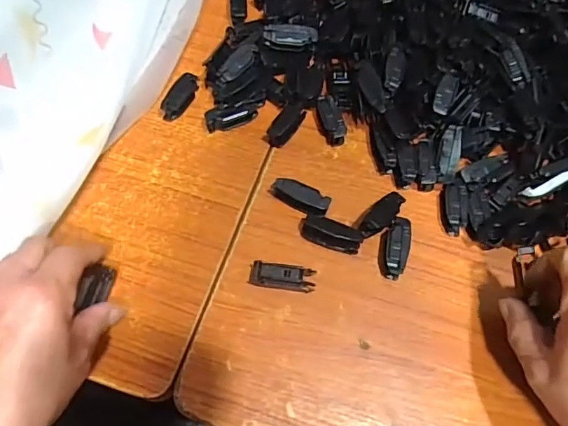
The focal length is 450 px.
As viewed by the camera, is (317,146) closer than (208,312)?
No

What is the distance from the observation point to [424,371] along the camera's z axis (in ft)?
1.095

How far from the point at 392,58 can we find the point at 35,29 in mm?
297

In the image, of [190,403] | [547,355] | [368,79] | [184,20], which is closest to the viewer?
[547,355]

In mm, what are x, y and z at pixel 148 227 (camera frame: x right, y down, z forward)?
(-112, 12, 375)

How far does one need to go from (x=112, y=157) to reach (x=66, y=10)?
0.447 feet

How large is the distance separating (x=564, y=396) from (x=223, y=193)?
0.913ft

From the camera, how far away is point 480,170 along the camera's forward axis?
39.1 cm

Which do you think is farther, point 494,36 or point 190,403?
point 494,36

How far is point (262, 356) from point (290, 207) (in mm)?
124

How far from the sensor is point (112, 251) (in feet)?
1.193

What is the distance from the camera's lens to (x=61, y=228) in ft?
1.224

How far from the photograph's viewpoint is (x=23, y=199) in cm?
37.5

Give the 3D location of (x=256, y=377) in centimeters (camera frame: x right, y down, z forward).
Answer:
(-2.0, 11.8, 32.5)

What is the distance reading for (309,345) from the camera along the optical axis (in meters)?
0.338

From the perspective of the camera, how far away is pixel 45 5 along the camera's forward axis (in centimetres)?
37.9

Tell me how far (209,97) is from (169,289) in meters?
0.190

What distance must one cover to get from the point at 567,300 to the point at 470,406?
109 mm

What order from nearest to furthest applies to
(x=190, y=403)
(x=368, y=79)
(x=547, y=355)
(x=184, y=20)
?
(x=547, y=355) → (x=190, y=403) → (x=368, y=79) → (x=184, y=20)

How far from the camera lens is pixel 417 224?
0.386 m

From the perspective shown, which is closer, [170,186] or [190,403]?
[190,403]

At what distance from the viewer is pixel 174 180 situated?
1.294ft

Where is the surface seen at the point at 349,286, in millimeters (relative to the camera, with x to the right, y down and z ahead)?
(52, 58, 357)
